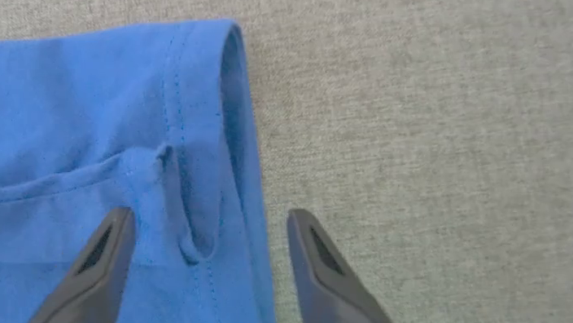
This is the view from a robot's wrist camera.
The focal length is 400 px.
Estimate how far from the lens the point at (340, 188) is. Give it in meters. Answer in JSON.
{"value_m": 0.135}
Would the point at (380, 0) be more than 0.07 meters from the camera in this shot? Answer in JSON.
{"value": true}
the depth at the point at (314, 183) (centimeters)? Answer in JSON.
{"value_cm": 13.5}
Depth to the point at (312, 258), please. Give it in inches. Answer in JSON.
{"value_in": 3.6}
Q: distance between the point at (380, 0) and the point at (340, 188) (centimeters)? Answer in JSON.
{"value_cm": 6.7}
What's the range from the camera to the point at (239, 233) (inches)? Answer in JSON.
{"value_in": 4.8}
